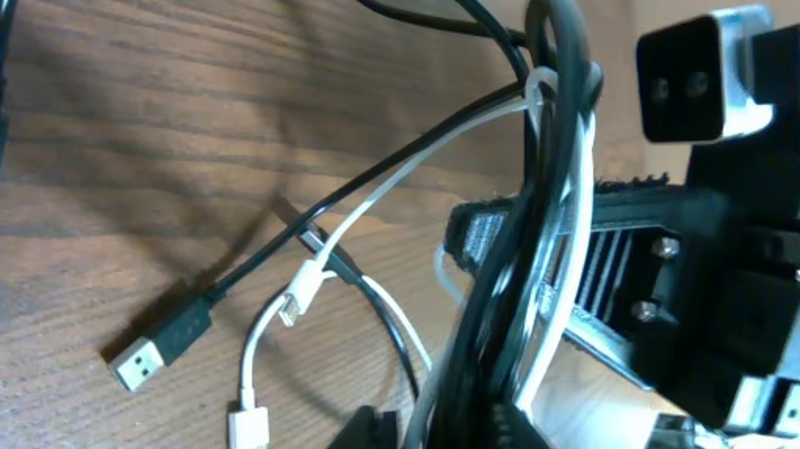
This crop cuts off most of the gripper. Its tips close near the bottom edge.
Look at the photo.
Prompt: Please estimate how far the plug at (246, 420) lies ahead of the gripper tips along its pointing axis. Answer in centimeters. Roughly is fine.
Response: 8 cm.

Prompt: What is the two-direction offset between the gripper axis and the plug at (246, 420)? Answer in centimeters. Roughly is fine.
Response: Left by 7 cm, down by 7 cm.

